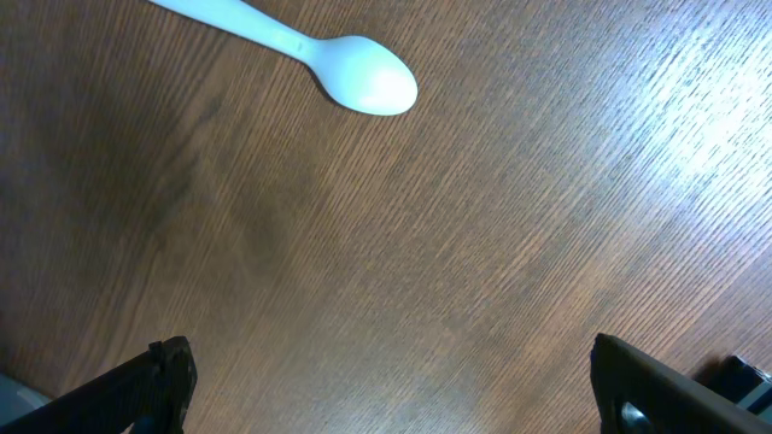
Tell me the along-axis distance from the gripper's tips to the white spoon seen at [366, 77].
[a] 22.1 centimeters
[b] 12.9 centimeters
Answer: b
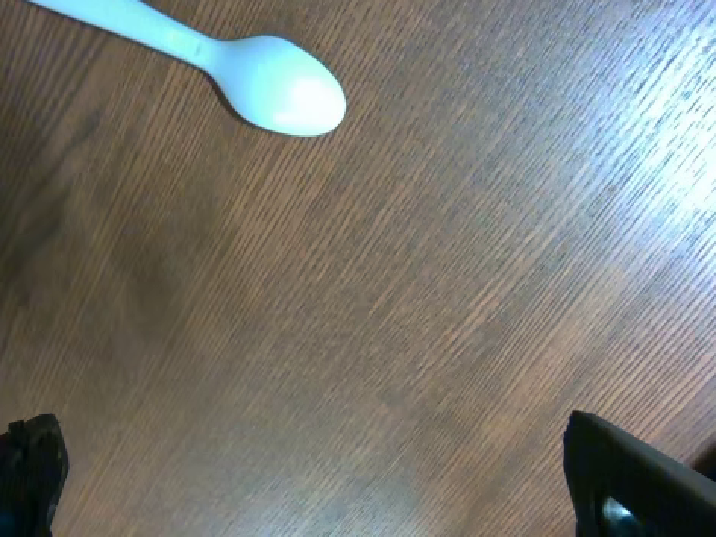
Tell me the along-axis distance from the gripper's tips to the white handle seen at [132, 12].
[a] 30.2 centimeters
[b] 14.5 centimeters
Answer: b
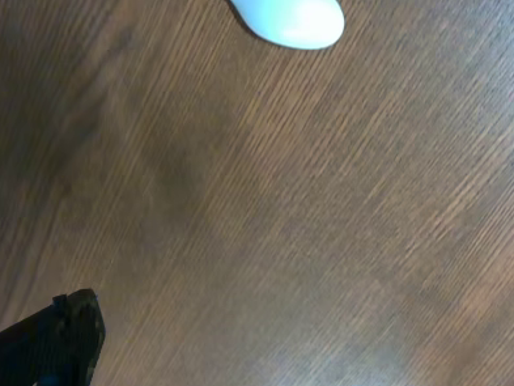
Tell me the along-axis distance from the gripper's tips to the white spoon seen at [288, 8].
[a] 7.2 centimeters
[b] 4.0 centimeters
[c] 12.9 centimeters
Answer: c
